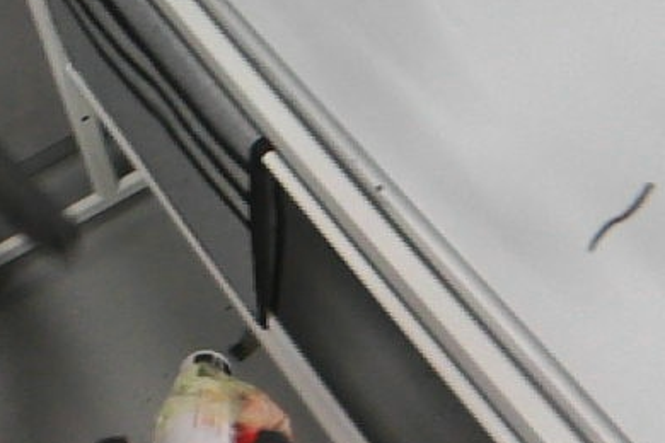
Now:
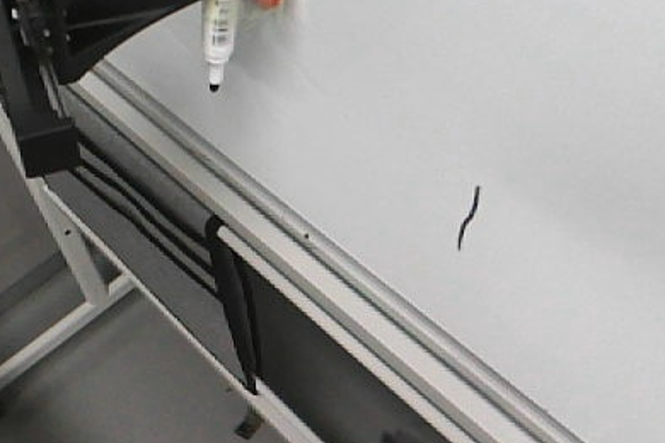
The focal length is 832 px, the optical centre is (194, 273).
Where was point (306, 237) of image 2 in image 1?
[377, 189]
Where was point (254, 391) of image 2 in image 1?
[264, 325]
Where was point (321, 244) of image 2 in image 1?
[396, 201]
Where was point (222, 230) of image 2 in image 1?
[269, 156]
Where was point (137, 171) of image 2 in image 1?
[182, 70]
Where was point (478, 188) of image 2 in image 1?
[649, 185]
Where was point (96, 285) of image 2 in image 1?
[107, 177]
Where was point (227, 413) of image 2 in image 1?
[223, 331]
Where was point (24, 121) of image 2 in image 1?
moved
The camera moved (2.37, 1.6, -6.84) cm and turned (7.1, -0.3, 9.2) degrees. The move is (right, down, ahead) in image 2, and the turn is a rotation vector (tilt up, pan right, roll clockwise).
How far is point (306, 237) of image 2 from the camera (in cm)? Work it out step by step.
Match in image 1: (377, 189)
Lens distortion: small
With the camera's turn undone = (377, 189) rotated by (-7.1, 0.3, -9.2) degrees = (373, 264)
Shift in x = 373 − 306 = 67 px
Pixels from centre = 373 − 194 = 179 px
Depth = (focal length × move right − pixels from centre × move ahead) / shift = (832 × 2.37 − 179 × (-6.84)) / 67 = (1971.84 − (-1224.36)) / 67 = 3196.2 / 67 = 47.7 cm
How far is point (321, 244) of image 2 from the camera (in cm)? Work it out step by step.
Match in image 1: (396, 201)
Lens distortion: small
With the camera's turn undone = (396, 201) rotated by (-7.1, 0.3, -9.2) degrees = (394, 272)
Shift in x = 394 − 321 = 73 px
Pixels from centre = 394 − 194 = 200 px
Depth = (focal length × move right − pixels from centre × move ahead) / shift = (832 × 2.37 − 200 × (-6.84)) / 73 = (1971.84 − (-1368)) / 73 = 3339.84 / 73 = 45.8 cm
